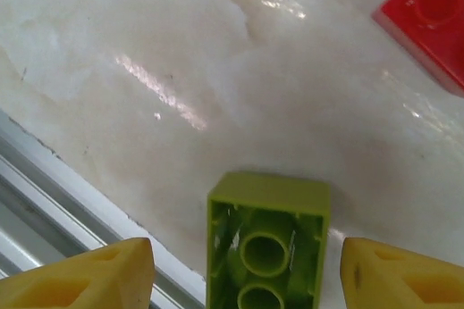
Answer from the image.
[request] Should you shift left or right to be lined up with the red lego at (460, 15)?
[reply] It's right for the red lego at (460, 15).
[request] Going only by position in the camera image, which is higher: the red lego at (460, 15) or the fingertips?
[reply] The red lego at (460, 15) is higher in the camera image.
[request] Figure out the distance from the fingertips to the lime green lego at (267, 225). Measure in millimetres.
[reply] 9 mm, roughly.
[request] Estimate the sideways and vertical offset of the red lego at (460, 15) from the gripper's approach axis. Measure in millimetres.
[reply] It's 45 mm right and 61 mm up.
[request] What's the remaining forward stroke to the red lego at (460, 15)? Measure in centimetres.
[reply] Close to 0.8 cm.
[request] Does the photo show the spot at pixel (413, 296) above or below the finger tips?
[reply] In the photo, the spot at pixel (413, 296) is below the finger tips.
